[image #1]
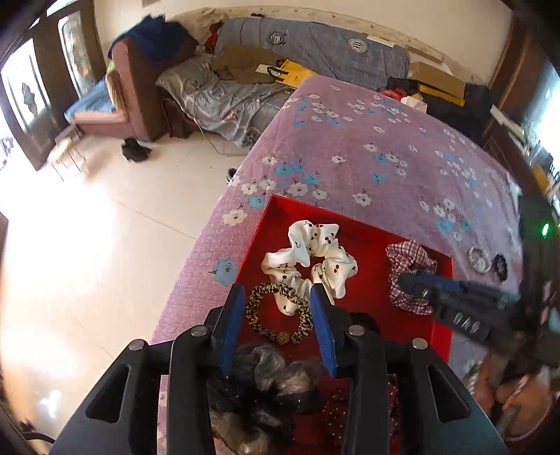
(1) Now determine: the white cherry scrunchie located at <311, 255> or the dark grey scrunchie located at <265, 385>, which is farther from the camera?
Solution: The white cherry scrunchie.
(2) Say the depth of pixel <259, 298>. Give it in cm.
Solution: Approx. 18.6cm.
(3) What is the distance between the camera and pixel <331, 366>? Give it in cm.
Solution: Approx. 6.9cm.
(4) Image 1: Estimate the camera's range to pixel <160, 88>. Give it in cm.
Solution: Approx. 110.8cm.
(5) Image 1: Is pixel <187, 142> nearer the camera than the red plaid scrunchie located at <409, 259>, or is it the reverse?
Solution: The red plaid scrunchie located at <409, 259>.
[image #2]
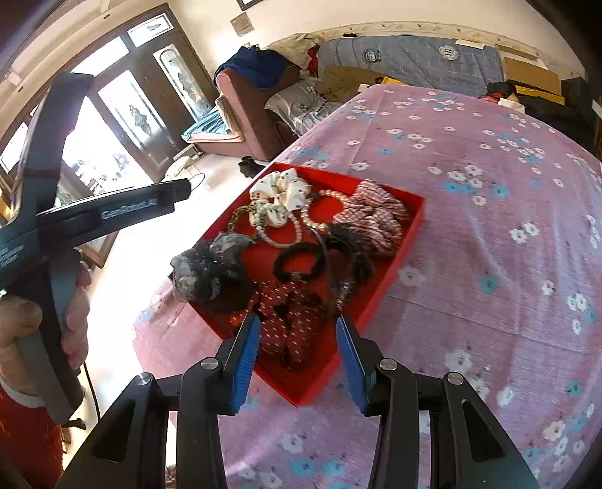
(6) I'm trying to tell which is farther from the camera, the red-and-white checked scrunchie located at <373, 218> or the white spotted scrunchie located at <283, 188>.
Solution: The white spotted scrunchie.
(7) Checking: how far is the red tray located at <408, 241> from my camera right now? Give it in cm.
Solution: Approx. 20.5cm.
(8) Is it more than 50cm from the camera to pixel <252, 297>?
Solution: No.
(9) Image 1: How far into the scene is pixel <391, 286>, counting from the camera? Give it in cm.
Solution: Approx. 19.8cm.
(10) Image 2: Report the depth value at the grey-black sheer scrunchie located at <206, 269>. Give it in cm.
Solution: Approx. 24.3cm.
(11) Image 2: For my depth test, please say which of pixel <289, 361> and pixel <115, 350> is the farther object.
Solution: Pixel <115, 350>.
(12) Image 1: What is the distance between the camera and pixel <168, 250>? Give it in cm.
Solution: Approx. 103.1cm.
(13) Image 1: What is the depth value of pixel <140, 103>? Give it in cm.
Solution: Approx. 107.7cm.
